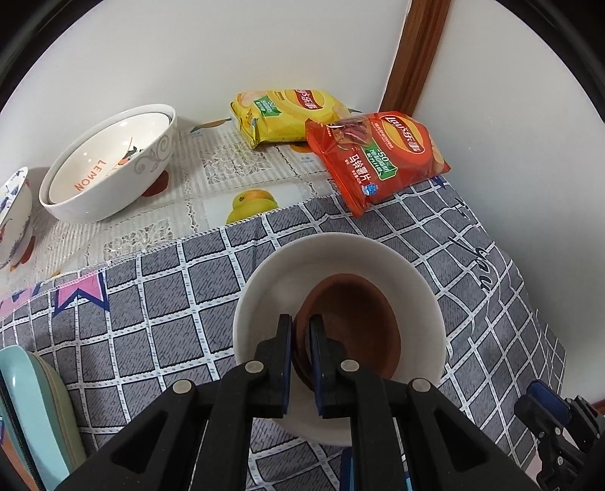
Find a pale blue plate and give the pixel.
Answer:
[34,416]

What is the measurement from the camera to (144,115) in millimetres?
219

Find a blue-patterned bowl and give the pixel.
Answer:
(13, 215)

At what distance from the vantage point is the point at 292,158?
273mm

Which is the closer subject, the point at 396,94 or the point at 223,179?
the point at 223,179

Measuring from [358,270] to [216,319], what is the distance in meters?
0.109

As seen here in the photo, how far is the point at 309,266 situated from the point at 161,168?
18.8 centimetres

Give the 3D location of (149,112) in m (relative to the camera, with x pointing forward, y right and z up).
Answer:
(0.220, -0.204, 0.206)

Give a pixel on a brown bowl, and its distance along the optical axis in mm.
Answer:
(350, 329), 135 mm

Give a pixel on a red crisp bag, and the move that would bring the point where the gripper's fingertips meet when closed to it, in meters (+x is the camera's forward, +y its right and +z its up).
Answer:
(378, 159), offset (0.083, 0.082, 0.142)

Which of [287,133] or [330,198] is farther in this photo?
[287,133]

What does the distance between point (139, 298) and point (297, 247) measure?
137 millimetres

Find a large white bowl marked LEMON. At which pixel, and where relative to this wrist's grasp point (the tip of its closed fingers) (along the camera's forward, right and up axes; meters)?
[110,166], offset (0.092, -0.262, 0.168)

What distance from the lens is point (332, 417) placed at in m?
0.066

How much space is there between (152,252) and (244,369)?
16.0 cm

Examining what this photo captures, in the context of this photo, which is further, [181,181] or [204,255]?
[181,181]

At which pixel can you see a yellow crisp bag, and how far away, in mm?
[284,113], 248 mm

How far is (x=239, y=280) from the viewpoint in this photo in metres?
0.180

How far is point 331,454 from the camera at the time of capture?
0.119 metres

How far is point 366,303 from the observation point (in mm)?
133

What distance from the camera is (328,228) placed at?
212 millimetres

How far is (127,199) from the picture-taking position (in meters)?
0.179

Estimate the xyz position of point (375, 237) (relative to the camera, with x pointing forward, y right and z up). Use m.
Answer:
(0.220, 0.076, 0.025)
